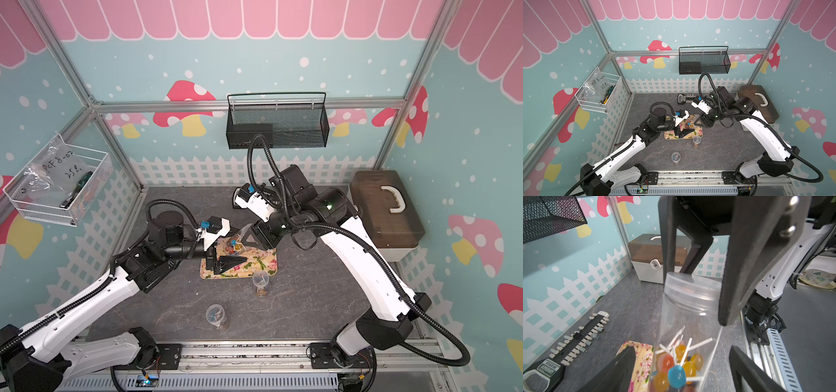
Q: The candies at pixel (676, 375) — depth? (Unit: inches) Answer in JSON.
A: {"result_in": 3.5}
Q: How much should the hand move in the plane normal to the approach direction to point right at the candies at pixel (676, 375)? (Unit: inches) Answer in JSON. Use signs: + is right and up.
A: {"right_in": -0.1, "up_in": -0.4}
